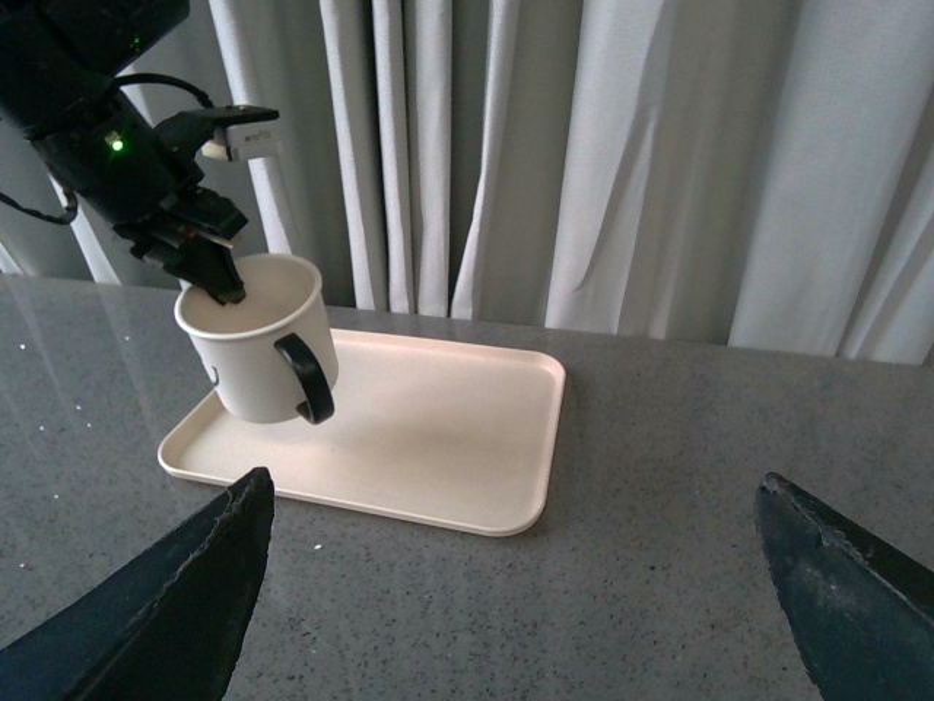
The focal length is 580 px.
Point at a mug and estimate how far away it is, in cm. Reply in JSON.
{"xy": [264, 346], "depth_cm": 36.4}
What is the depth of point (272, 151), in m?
0.380
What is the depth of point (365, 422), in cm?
50.4
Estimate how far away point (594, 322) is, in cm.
62.1
